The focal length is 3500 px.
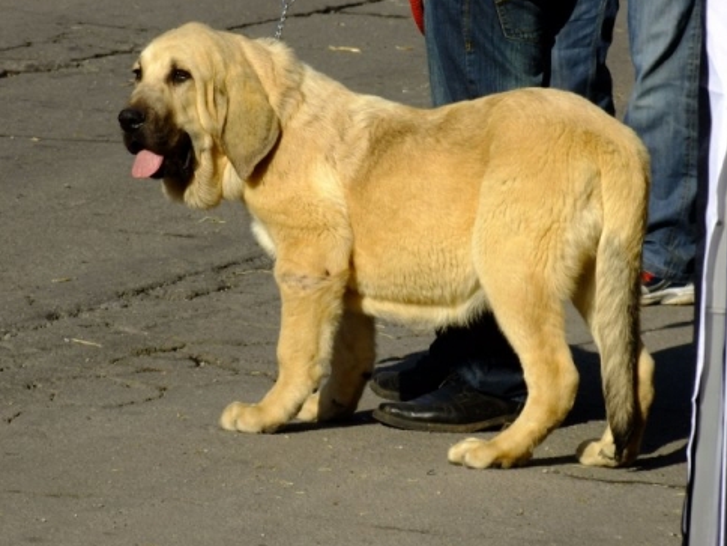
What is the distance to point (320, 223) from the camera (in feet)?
32.5

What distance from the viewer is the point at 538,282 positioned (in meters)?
9.43

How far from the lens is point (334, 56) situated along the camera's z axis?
20.9 metres

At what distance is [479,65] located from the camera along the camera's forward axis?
34.5 ft

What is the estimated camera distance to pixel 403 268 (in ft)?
32.6

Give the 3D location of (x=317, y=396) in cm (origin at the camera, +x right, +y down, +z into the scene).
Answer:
(-14, 38, 1069)

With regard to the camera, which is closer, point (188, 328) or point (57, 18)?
point (188, 328)

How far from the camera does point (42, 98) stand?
733 inches

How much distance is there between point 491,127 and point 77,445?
1.51m

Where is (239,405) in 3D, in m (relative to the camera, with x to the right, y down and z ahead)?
(-0.37, 0.39, 10.33)

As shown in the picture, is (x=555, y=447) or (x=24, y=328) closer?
(x=555, y=447)

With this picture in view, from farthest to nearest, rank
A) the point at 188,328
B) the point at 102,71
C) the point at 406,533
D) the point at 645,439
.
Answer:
the point at 102,71, the point at 188,328, the point at 645,439, the point at 406,533

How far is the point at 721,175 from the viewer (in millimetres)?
5129

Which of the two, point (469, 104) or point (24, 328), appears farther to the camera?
point (24, 328)

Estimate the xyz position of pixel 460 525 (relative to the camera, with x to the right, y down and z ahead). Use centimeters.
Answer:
(25, 65, 900)

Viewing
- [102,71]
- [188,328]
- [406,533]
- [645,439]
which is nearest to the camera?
[406,533]

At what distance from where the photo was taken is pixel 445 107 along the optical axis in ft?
33.4

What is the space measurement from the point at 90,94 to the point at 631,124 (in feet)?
20.1

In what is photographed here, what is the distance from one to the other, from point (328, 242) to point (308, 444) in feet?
2.30

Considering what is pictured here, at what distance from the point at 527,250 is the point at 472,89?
1.35m

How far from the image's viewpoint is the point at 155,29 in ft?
71.1

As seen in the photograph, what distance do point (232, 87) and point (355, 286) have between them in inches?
26.8

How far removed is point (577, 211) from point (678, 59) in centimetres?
372
